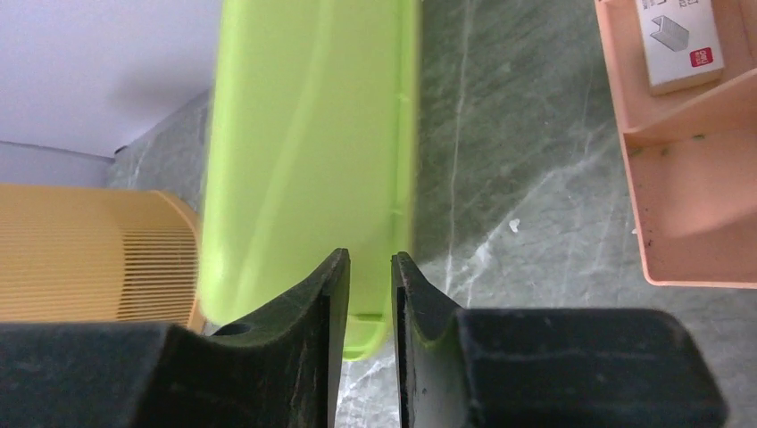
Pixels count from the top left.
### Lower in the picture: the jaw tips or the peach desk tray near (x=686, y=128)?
the jaw tips

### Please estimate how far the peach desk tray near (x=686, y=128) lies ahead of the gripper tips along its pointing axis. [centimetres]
roughly 8.8 cm

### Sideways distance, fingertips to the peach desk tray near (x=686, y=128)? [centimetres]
16.9 cm to the right

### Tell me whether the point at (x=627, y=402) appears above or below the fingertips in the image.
below

